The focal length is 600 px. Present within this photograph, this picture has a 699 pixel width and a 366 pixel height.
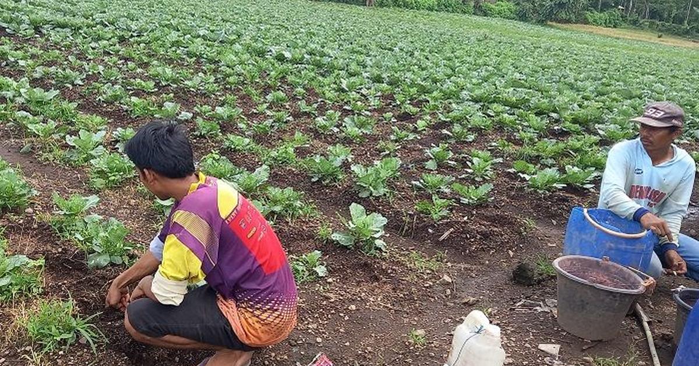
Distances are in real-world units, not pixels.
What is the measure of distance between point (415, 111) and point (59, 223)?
232 inches

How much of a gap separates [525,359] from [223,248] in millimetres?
1992

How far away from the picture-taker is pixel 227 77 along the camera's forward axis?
394 inches

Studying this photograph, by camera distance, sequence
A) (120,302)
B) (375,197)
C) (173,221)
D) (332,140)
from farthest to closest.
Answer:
(332,140) → (375,197) → (120,302) → (173,221)

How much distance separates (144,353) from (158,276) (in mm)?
732

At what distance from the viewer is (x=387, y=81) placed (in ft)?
37.1

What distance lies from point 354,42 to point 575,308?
1426 cm

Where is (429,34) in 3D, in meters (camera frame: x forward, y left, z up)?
(24.12, -3.23, 6.01)

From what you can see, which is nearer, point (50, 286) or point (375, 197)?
point (50, 286)

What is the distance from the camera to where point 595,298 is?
361 cm

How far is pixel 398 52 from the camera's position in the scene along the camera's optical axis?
16219mm

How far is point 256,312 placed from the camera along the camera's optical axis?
2998 millimetres

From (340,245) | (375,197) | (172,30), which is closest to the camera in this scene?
(340,245)

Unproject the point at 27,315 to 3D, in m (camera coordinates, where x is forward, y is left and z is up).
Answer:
(3.31, 1.79, -0.73)

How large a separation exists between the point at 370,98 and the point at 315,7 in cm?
2466

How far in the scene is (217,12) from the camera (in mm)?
20859

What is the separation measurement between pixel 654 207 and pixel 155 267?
3.57 meters

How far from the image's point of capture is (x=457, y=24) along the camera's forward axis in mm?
34250

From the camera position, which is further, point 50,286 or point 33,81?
point 33,81

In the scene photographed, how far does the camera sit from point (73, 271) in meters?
3.86

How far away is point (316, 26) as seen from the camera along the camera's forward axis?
20719 mm

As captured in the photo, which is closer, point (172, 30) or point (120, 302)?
point (120, 302)

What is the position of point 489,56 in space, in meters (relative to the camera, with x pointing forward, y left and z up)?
(17.23, -4.02, 3.64)
